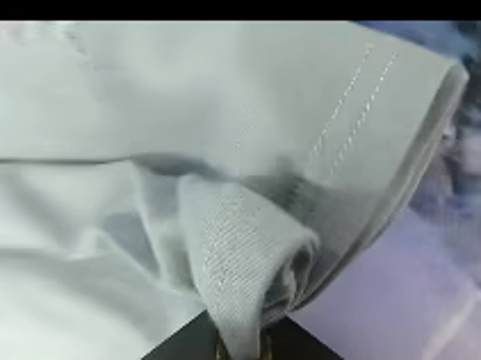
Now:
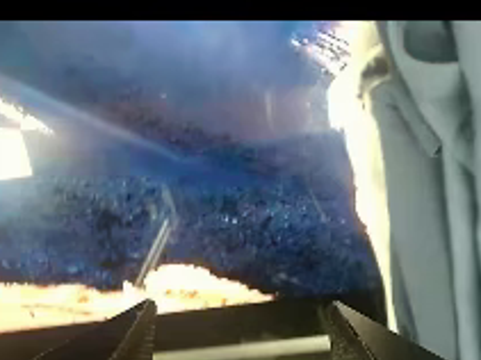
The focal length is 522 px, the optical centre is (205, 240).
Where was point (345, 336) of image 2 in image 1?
on the gripper
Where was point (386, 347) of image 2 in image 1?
on the gripper
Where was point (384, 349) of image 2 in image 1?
on the gripper
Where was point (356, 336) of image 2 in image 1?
on the gripper
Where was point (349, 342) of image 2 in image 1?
on the gripper
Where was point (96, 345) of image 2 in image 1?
on the gripper
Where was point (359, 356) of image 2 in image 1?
on the gripper
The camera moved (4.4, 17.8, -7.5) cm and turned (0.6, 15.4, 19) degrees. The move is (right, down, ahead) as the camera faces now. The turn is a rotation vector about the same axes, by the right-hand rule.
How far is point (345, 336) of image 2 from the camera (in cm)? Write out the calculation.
In image 1: it moves with the camera, so can't triangulate
Depth by eye ≈ 15.5 cm
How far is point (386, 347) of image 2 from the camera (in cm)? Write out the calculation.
In image 1: it moves with the camera, so can't triangulate
Depth by eye ≈ 12.9 cm
